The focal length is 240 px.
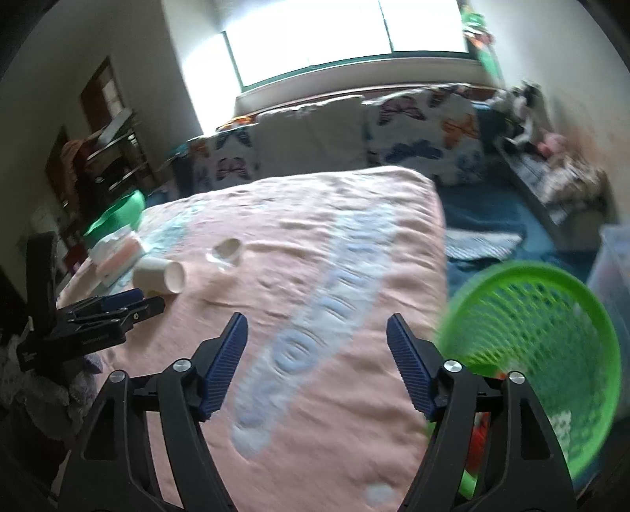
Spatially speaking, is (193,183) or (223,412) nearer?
(223,412)

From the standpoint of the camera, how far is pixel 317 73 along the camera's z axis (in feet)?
4.952

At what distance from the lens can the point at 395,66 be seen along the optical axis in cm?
132.2

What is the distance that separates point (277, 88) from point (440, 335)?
6.889ft

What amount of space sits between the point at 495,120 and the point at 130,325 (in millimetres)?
1451

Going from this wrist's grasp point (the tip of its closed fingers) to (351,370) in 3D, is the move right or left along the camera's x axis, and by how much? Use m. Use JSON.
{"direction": "right", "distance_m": 0.030}

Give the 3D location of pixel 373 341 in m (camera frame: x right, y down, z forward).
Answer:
(0.054, 0.084, 0.219)

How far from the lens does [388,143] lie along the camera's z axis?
981mm

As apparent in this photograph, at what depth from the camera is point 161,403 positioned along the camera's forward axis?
0.171ft

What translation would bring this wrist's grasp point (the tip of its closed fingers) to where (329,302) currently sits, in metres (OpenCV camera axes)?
(0.013, 0.019, 0.144)

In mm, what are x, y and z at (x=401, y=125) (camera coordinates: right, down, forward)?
(377, -571, 924)

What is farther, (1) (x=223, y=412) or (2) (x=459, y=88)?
(2) (x=459, y=88)

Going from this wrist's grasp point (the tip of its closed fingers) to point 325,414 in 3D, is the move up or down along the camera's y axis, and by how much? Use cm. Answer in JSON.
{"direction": "down", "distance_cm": 10.2}

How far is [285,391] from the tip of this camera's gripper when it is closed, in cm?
12.3

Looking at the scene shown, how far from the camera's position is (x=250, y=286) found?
0.323 metres

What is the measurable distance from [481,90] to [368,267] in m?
1.478

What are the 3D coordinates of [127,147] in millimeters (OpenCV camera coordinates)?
(-1693, -950, 1511)

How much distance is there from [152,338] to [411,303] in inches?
14.00

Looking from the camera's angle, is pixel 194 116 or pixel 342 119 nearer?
pixel 342 119

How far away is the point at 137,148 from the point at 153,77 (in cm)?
71.0

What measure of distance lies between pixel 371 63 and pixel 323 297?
1861 mm

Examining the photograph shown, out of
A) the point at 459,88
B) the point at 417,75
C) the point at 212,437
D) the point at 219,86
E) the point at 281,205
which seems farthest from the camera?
the point at 219,86

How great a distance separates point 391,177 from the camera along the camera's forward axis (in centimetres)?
46.4

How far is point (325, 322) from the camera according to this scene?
0.253 meters

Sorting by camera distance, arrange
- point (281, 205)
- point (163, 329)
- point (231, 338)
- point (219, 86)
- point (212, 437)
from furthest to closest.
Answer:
1. point (219, 86)
2. point (281, 205)
3. point (163, 329)
4. point (212, 437)
5. point (231, 338)

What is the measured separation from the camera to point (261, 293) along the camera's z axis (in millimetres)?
310

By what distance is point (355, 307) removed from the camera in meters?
0.258
